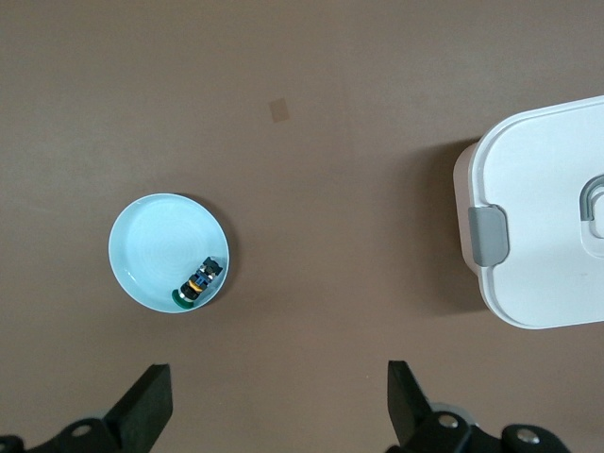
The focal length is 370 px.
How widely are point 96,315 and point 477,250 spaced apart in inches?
22.78

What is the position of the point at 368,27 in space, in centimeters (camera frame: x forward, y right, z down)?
(50.0, 8.7, -27.9)

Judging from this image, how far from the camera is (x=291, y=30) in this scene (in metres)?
0.505

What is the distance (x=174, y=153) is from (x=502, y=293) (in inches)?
18.64

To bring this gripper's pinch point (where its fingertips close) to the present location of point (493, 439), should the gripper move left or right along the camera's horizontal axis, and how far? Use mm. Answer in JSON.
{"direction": "right", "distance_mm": 63}

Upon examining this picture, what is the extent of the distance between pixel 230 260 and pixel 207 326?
0.117 meters

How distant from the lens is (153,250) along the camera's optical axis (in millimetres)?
570

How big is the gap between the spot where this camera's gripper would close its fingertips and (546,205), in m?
0.350

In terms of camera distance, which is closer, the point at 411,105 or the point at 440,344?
the point at 411,105

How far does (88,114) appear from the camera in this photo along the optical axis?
0.541 m

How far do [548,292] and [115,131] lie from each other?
607mm

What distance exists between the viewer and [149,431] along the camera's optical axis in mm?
128

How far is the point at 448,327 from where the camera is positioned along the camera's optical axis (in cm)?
56.9

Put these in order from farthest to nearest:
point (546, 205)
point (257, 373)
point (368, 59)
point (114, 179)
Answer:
point (257, 373) > point (114, 179) > point (368, 59) > point (546, 205)

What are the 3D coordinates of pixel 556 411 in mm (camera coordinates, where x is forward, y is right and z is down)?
(584, 404, 292)

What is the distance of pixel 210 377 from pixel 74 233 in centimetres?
32.0

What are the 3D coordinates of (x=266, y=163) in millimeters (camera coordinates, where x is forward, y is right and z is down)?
(539, -57, -98)

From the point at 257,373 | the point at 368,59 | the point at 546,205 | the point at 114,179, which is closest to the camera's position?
the point at 546,205

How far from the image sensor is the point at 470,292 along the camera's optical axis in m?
0.557

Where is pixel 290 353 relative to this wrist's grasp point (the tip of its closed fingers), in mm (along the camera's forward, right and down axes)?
(426, -14, 136)

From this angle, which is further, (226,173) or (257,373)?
(257,373)

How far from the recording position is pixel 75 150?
0.551 meters

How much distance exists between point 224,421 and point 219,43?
23.55 inches

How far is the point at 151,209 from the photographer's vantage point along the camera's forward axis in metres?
0.558

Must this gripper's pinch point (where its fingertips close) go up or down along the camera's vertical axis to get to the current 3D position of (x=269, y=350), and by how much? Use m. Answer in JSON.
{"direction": "down", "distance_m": 0.132}

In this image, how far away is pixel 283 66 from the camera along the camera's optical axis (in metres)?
0.514
